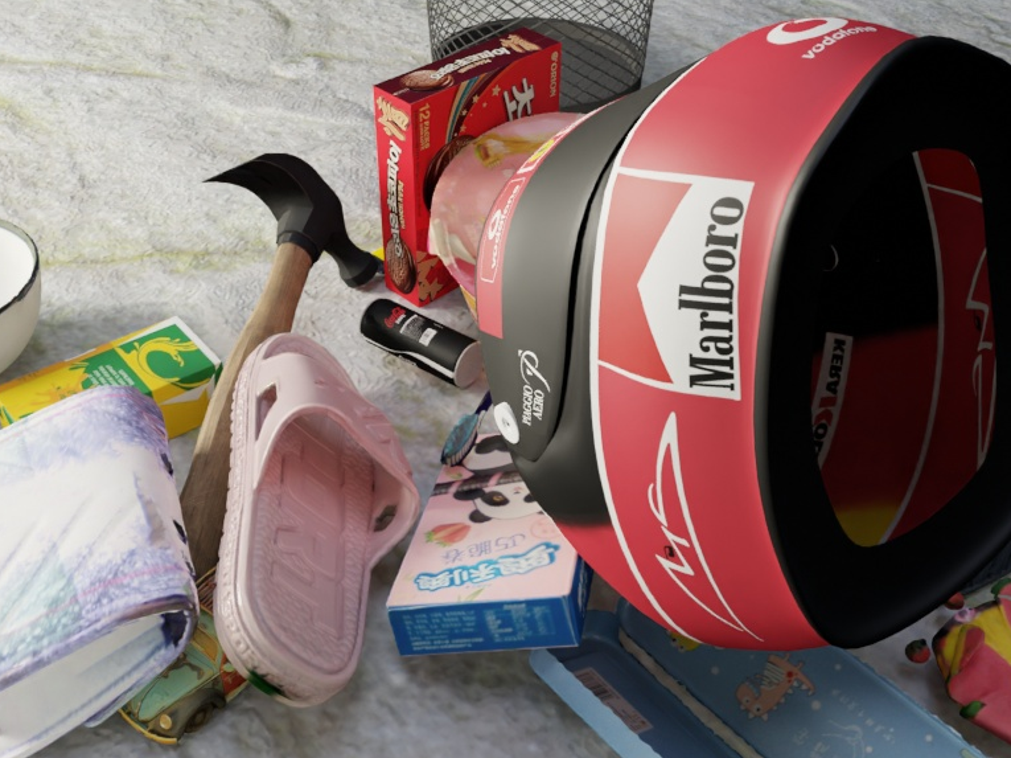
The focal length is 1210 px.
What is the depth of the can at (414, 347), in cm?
76.8
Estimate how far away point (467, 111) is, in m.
0.81
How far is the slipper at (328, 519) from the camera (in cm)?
60.7
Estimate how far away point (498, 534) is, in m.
0.59
